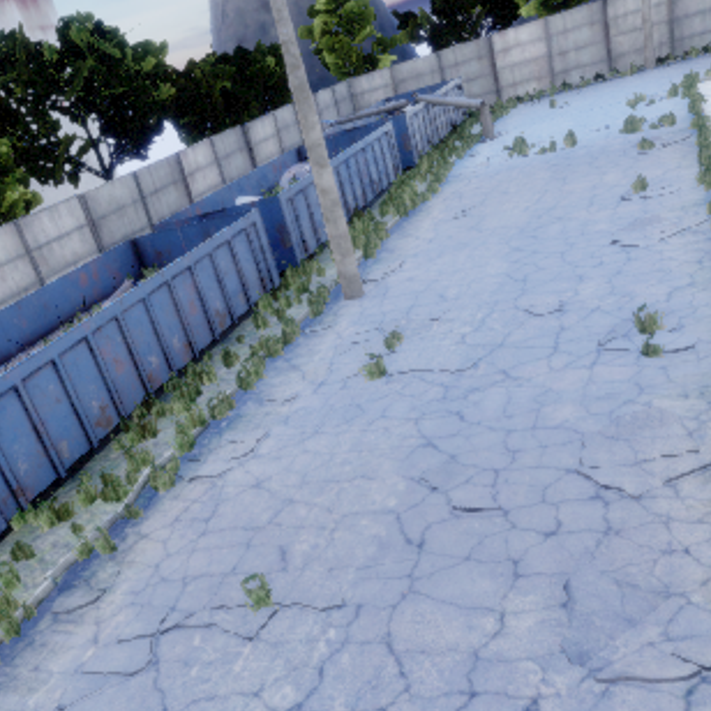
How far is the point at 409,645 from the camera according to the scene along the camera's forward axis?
708cm

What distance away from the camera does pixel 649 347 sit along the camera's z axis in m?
11.5

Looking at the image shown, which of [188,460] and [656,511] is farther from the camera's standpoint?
[188,460]

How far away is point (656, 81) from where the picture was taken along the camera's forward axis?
36794 millimetres

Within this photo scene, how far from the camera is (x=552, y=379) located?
11.7m

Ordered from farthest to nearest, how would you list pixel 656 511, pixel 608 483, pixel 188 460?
pixel 188 460 > pixel 608 483 > pixel 656 511

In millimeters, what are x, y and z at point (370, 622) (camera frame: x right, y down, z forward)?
(139, 2811, 7514)

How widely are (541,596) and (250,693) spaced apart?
9.98ft

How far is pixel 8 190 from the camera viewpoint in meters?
26.6

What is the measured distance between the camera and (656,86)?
117ft

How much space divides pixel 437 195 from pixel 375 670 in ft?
72.2

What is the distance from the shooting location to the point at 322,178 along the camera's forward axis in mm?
17211

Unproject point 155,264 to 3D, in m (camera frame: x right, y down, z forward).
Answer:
(-5.49, -2.39, 20.00)

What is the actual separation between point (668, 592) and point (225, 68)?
33.6 meters

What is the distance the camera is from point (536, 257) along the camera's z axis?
689 inches

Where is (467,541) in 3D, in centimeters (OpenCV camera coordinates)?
(125, 216, 842)

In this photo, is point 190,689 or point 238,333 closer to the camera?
point 190,689

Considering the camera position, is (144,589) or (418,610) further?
(144,589)

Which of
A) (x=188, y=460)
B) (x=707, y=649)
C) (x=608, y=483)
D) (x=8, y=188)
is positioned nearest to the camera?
(x=707, y=649)

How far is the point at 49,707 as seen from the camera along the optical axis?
7.33 m

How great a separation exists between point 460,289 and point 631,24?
31.4 meters

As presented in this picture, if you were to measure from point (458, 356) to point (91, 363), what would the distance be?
671cm

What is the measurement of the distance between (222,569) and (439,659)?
3311mm
